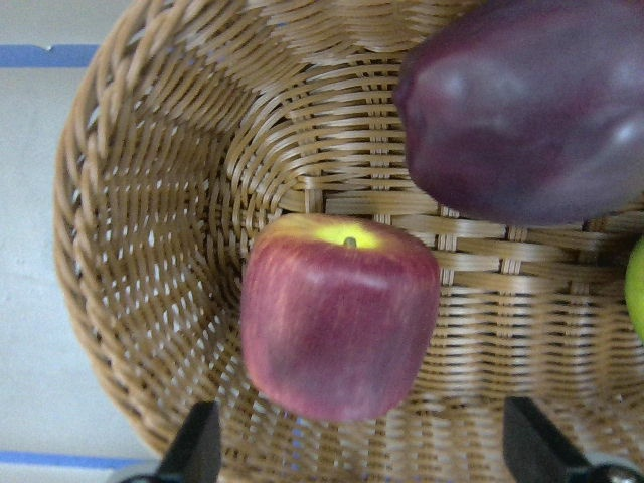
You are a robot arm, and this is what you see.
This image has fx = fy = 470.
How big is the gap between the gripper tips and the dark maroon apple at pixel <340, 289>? approx 4.4 centimetres
